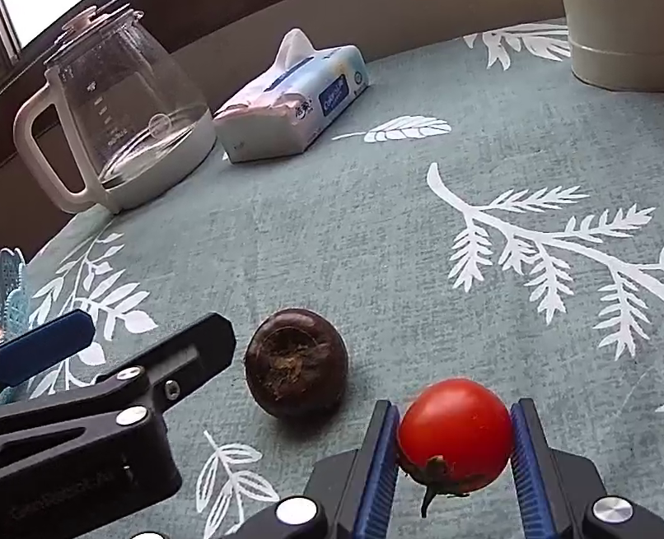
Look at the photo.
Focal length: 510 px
Guess how far point (184, 452) is from the lens. (Unit: centimeters)
20.8 cm

What depth does the camera see point (643, 108) at? (Unit: centimeters)
25.6 cm

What's the camera's distance to point (496, 225)? (Unit: centimeters)
22.8 cm

In terms of distance to the camera, which is greater: point (198, 94) or point (558, 358)?
Point (198, 94)

Point (558, 358) from point (121, 322), distance? (Unit: centimeters)
27.2 cm

